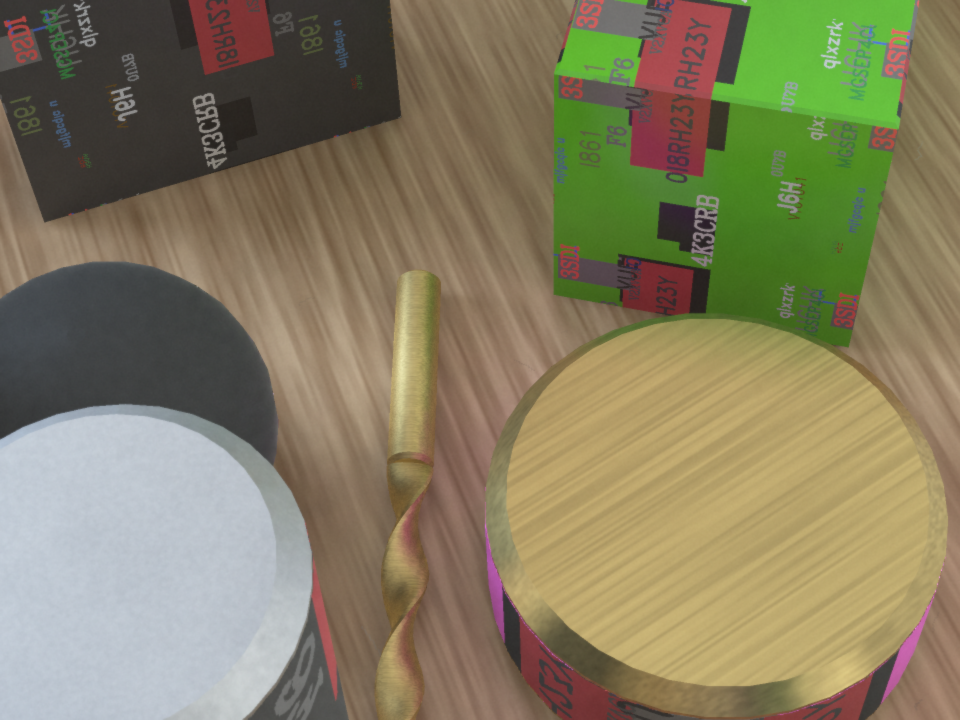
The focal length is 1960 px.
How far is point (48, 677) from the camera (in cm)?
23.5
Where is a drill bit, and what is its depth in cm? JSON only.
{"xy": [408, 488], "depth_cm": 39.3}
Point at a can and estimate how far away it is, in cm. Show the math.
Location: (712, 527)
Edge pixels: (485, 517), (947, 517)
Apparent size = 947 - 485 = 462 px
Actual size ~ 8.4 cm
Distance from the camera = focal length * actual size / apparent size = 1960 * 8.4 / 462 = 35.6 cm
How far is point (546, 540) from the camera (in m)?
0.354
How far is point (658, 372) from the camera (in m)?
0.373
